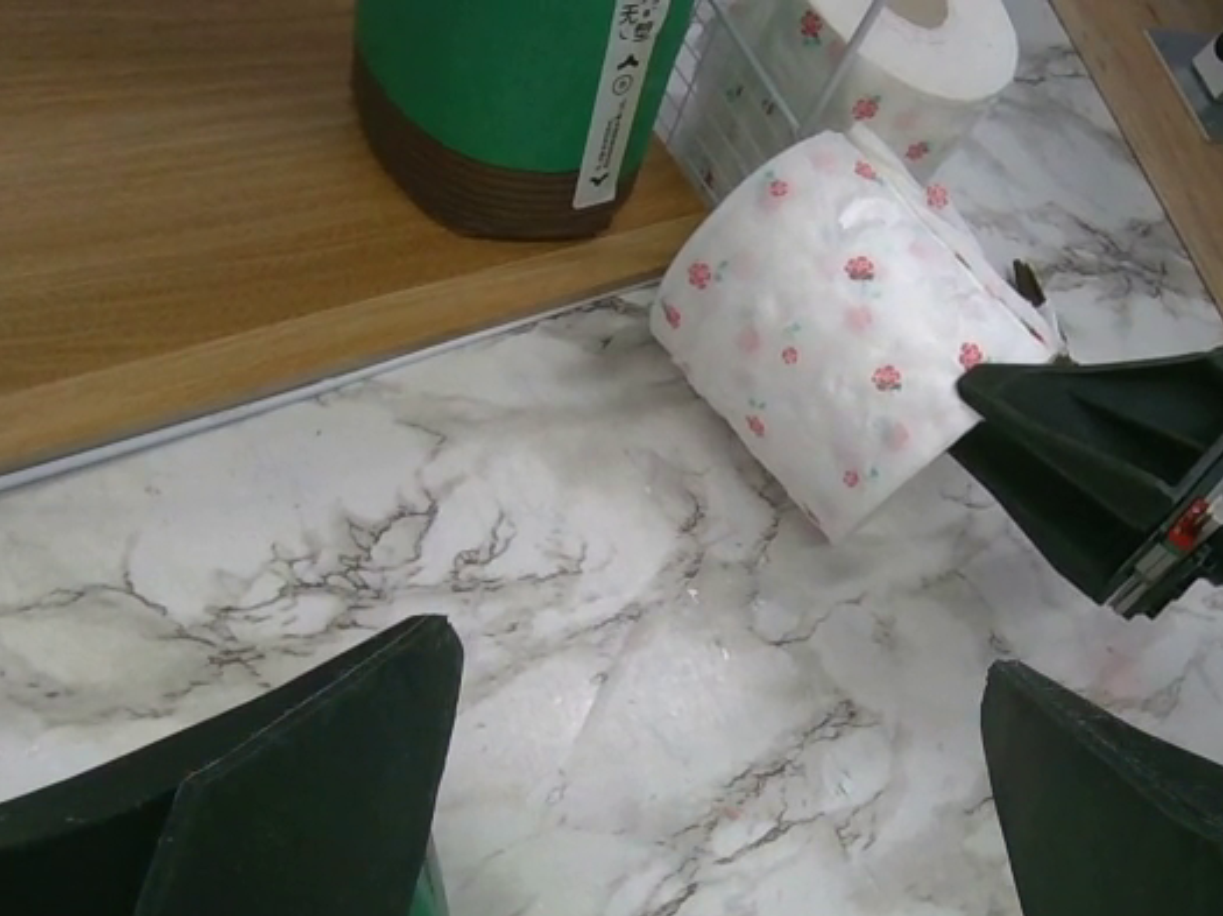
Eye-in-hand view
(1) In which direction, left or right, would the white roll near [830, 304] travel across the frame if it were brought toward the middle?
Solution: left
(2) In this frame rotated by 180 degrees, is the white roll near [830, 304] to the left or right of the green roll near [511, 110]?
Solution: left
